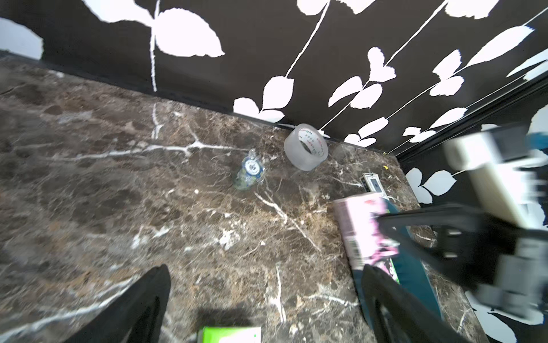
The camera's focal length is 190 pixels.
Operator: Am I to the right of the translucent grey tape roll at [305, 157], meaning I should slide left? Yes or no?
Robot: No.
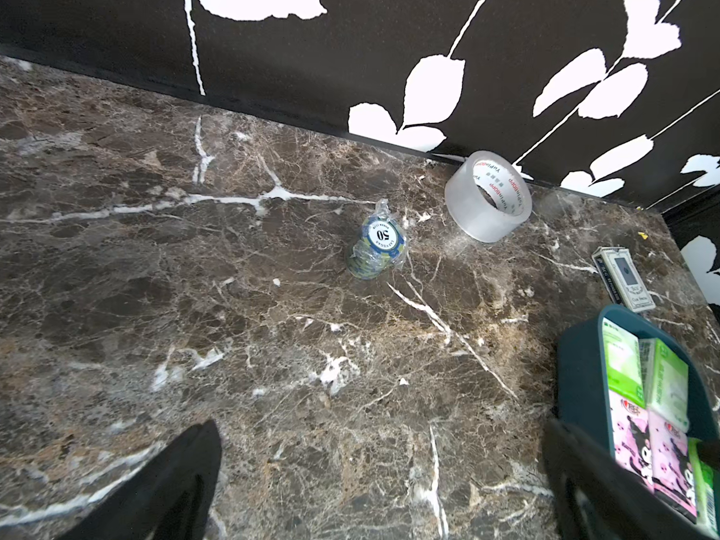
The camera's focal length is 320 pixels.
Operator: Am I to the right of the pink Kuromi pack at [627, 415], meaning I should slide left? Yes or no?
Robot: No.
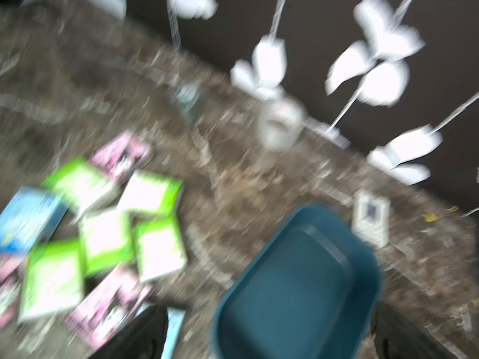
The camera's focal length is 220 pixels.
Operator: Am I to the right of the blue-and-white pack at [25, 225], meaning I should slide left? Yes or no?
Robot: Yes.
